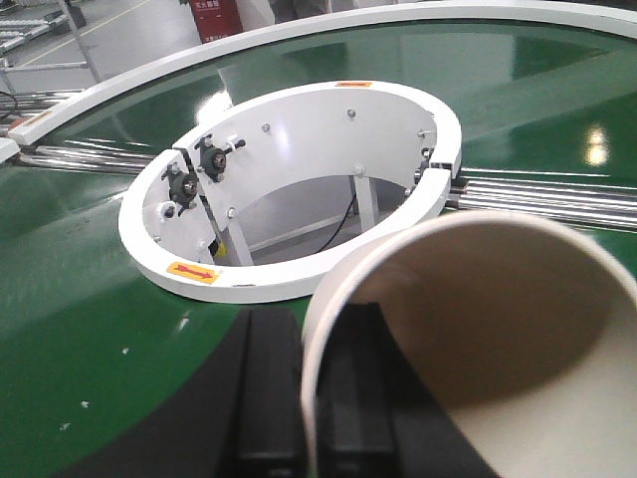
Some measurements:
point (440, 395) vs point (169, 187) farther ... point (169, 187)
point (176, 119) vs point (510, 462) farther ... point (176, 119)
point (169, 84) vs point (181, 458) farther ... point (169, 84)
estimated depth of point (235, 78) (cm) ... 135.8
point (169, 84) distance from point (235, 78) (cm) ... 20.8
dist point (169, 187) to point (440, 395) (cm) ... 84.7
